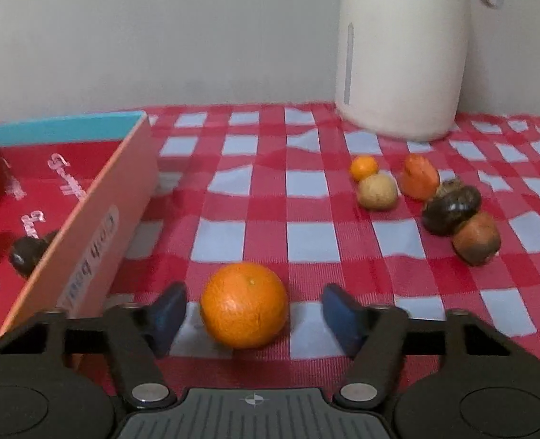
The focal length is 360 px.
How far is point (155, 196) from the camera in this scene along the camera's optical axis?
252mm

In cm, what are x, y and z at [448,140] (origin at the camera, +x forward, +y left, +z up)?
(32.0, -18.1, 7.7)

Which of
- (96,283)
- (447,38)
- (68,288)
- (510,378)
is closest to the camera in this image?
(510,378)

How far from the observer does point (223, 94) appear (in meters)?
0.435

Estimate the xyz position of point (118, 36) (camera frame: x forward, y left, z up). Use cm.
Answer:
(38.3, 19.3, 23.2)

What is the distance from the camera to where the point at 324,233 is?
0.723 ft

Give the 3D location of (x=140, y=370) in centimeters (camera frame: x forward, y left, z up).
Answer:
(6.8, 2.7, -3.3)

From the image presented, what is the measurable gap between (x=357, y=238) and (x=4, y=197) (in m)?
0.287

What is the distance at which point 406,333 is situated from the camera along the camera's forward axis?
0.290 ft

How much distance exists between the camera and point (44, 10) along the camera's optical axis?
349 mm

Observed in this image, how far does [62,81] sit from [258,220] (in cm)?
39.4

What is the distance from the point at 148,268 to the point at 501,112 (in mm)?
503

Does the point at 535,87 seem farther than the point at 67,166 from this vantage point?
Yes

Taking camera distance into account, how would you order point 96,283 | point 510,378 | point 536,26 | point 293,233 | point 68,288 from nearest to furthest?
point 510,378 → point 68,288 → point 96,283 → point 293,233 → point 536,26

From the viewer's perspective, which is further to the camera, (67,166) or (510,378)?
(67,166)

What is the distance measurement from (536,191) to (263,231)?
0.246m

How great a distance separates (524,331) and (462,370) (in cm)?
13.5

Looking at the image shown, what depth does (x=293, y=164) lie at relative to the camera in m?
0.282

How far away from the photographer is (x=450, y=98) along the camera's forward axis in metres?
0.295

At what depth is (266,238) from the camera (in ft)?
0.715

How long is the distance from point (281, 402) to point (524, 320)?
0.569 feet

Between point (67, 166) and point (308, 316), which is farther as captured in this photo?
point (67, 166)

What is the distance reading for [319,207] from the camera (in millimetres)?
240
